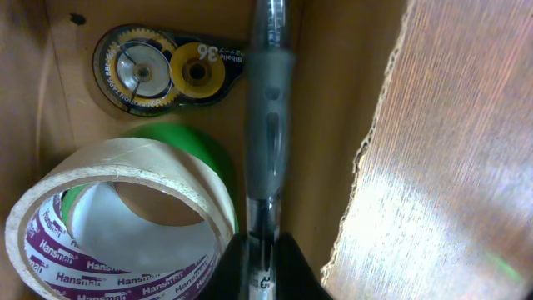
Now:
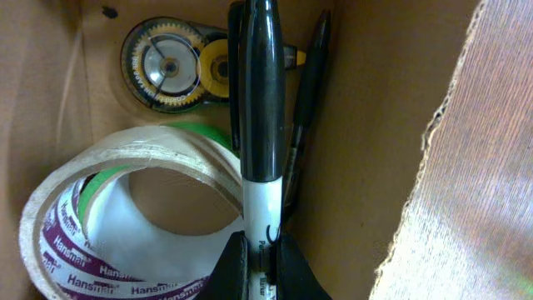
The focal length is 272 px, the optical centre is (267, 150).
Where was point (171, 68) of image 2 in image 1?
[144, 74]
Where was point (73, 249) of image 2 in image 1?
[60, 249]
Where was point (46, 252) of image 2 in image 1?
[32, 256]
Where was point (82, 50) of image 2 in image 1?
[55, 58]
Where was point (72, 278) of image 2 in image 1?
[61, 275]
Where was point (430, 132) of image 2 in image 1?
[360, 157]
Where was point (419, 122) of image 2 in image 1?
[352, 147]
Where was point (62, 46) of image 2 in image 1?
[33, 57]
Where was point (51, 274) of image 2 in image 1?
[39, 274]
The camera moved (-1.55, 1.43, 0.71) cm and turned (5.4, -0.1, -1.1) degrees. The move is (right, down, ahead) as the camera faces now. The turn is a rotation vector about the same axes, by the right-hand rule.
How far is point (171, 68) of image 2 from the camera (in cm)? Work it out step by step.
Same point in image 1: (144, 74)
Lens distortion: small
Corrected for the turn = (144, 74) rotated by (-5.4, 0.1, 1.1) degrees = (148, 99)
Shift in y = 99 - 68 = 31 px
Pixels from centre = 99 - 150 = -51 px
Depth = (focal length × move down - pixels from centre × move ahead) / shift = (272 × 1.43 - (-51) × 0.71) / 31 = (388.96 - (-36.21)) / 31 = 425.17 / 31 = 13.7 cm
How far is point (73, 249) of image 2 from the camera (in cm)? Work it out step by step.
Same point in image 1: (60, 249)
Lens distortion: small
Corrected for the turn = (60, 249) rotated by (-5.4, 0.1, 1.1) degrees = (50, 275)
Shift in y = 275 - 249 = 26 px
Pixels from centre = 275 - 150 = 125 px
Depth = (focal length × move down - pixels from centre × move ahead) / shift = (272 × 1.43 - 125 × 0.71) / 26 = (388.96 - 88.75) / 26 = 300.21 / 26 = 11.5 cm
